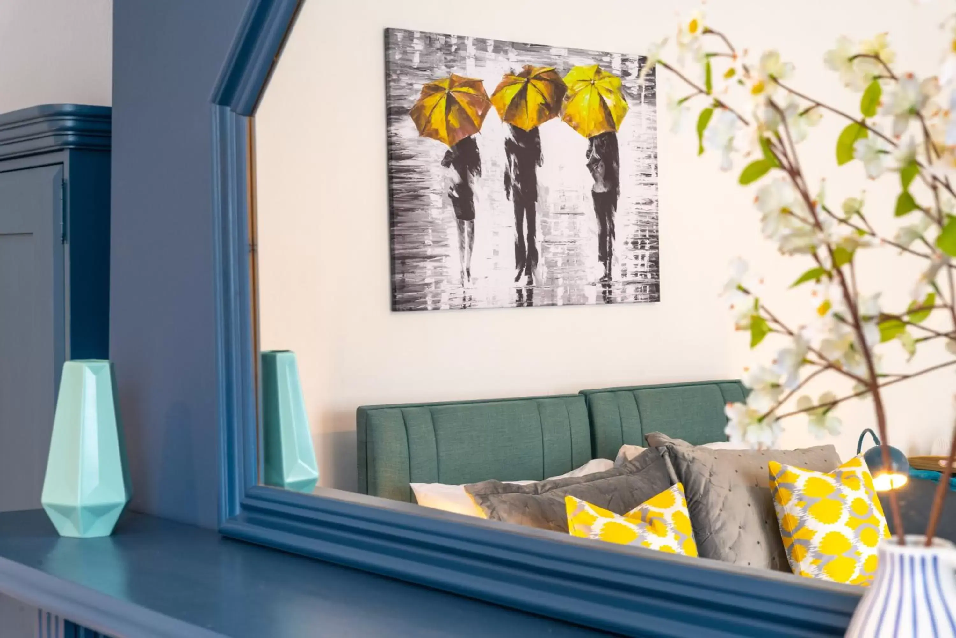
### From the camera, how far is the turquoise geometric vase near x=86, y=454?
~2.41m

### distance from camera to the spot at x=570, y=344?
~1.92m

### Give me the depth of the spot at x=52, y=203.
~2.95m

### How far off is the spot at x=849, y=80 from whoever took this picture?
~1.50m

